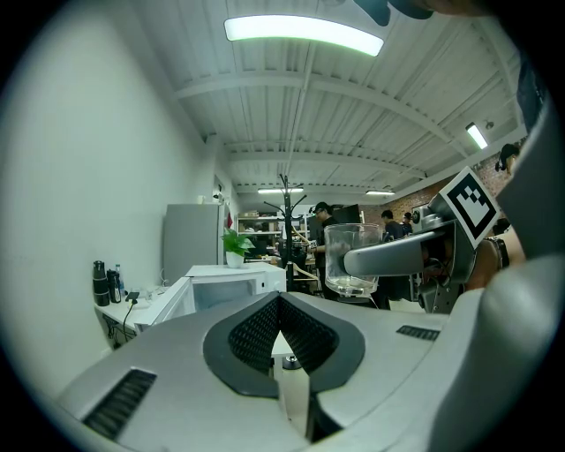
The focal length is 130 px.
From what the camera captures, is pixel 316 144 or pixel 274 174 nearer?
pixel 316 144

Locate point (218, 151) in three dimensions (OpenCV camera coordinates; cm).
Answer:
(-96.9, -114.9, 182.3)

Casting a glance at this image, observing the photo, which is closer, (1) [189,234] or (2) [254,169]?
(1) [189,234]

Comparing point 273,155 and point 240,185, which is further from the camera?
point 240,185

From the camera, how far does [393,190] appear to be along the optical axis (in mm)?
3765

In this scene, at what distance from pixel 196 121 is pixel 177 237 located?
5.395 feet

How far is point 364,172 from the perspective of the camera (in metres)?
3.086

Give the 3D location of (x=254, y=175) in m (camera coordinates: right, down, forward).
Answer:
(-0.668, -1.280, 3.289)

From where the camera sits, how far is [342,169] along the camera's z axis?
9.841 ft

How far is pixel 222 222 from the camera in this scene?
1.062m

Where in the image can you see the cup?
(335, 259)

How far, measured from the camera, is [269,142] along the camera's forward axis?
2.156 meters

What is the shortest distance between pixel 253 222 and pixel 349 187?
3.220 meters

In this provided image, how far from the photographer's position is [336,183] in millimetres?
3808

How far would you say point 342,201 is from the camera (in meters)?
4.096

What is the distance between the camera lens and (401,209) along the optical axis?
148.88 inches

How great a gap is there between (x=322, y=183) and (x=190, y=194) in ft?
11.420

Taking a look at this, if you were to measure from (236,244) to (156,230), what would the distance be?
908 millimetres
